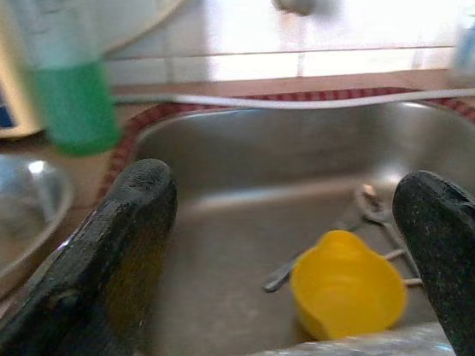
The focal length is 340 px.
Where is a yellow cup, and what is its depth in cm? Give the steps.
Pixel: (347, 295)
Edges: (292, 293), (399, 273)
Size in pixels = √((399 − 292)² + (293 − 273)²) = 109 px
Real size ≈ 10.7 cm
Distance = focal length × real size ÷ size in pixels = 340 × 10.7 ÷ 109 = 33.4 cm
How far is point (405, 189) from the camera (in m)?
0.099
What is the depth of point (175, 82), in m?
0.482
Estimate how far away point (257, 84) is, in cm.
48.6
